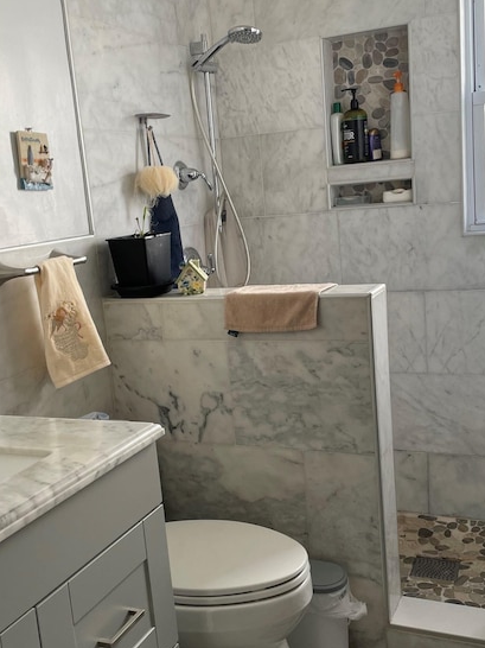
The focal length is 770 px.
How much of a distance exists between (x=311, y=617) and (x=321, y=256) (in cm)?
145

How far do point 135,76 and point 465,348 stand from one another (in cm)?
151

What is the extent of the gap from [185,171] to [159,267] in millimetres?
636

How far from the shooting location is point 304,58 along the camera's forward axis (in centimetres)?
294

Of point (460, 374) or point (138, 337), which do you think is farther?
point (460, 374)

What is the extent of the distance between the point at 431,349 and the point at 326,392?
0.97 m

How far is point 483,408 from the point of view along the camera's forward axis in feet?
9.40

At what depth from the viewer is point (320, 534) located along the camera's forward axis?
2.17 m

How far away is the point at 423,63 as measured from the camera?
2.75m

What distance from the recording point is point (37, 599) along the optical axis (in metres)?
1.23

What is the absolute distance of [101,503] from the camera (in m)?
1.38

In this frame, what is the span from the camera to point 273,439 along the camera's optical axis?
216 cm

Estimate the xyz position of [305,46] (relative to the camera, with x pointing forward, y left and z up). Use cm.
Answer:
(293, -24, 104)

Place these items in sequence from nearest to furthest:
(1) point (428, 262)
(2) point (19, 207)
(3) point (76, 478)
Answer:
(3) point (76, 478) < (2) point (19, 207) < (1) point (428, 262)

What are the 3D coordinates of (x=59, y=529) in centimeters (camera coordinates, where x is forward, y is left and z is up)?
(128, 31, -34)

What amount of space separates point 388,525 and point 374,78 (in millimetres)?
1681

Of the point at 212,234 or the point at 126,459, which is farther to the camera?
the point at 212,234

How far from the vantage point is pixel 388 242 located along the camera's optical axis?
2924 millimetres

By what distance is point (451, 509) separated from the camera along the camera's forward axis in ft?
9.74

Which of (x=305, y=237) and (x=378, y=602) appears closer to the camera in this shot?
(x=378, y=602)

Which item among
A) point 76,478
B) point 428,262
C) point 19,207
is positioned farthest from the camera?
point 428,262

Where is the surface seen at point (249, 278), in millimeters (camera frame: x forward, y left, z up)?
(3177, -29, 187)

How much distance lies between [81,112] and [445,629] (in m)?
1.78
